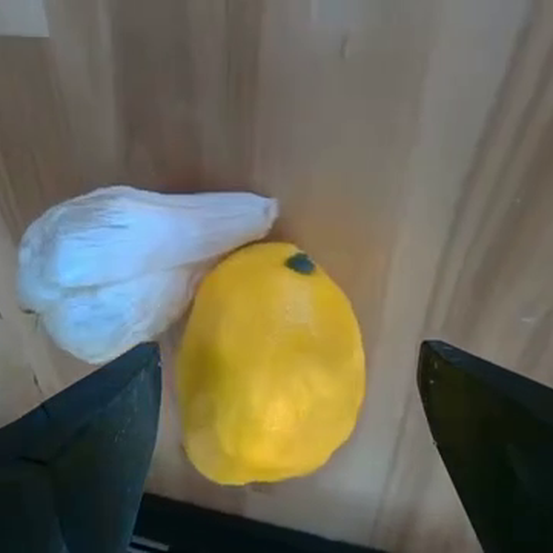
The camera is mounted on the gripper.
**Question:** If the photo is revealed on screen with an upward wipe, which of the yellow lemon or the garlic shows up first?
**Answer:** the yellow lemon

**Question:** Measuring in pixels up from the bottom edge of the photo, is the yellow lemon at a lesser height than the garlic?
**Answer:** yes

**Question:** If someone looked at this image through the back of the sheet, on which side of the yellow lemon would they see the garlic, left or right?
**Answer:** right

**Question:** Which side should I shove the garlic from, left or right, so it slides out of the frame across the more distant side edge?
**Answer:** left

